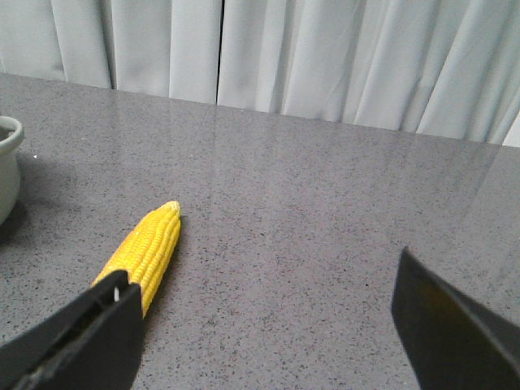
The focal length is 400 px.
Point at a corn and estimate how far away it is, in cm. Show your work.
Pixel: (143, 255)
Edges: (126, 238), (168, 264)
Size in pixels = √((168 - 126)² + (264 - 238)²) = 49 px
True size ≈ 4.5 cm
Depth = focal length · true size / size in pixels = 400 · 4.5 / 49 = 36.7 cm
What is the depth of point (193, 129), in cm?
67.2
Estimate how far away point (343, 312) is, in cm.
38.8
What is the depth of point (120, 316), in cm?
10.0
